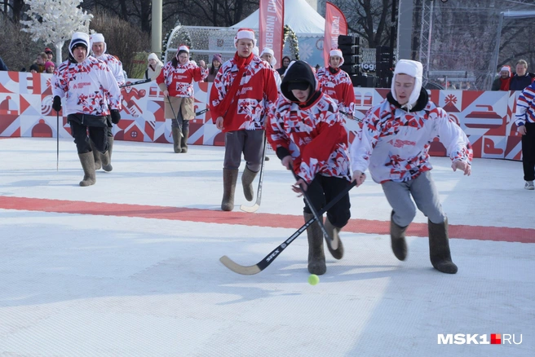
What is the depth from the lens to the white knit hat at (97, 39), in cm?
1073.8
